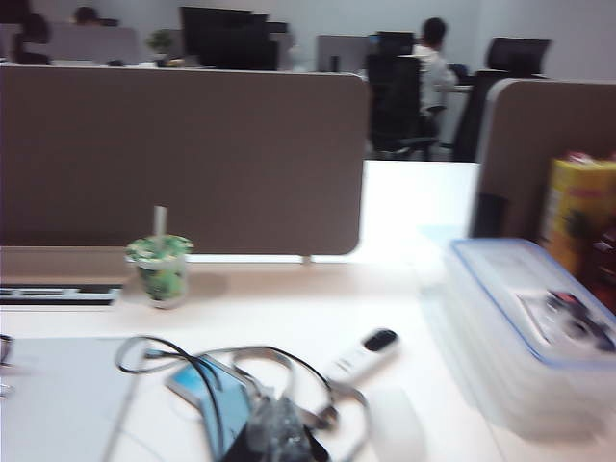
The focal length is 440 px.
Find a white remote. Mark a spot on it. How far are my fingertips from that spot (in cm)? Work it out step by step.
Where the fingertips would meet: at (272, 400), depth: about 9.6 cm
White remote: at (377, 346), depth: about 59.7 cm
Forward = object depth - fingertip depth = 59.7 - 9.6 = 50.1 cm
Right of the fingertips: about 9.6 cm
Down from the fingertips: about 12.3 cm
Distance = sqrt(forward^2 + right^2 + down^2) = sqrt(50.1^2 + 9.6^2 + 12.3^2) = 52.5 cm
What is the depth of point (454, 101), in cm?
390.4
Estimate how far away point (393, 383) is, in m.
0.568
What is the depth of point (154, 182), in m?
0.748
